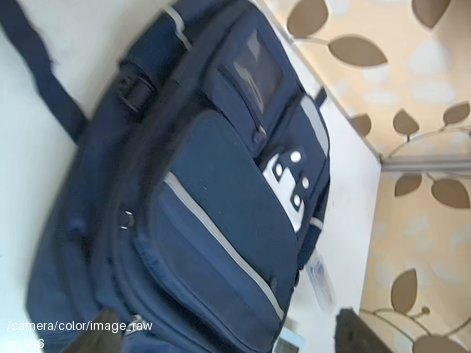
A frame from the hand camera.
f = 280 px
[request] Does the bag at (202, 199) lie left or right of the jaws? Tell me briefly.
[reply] From the hand's current position, the bag at (202, 199) is to the left.
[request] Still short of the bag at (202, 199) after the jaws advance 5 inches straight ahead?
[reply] Yes
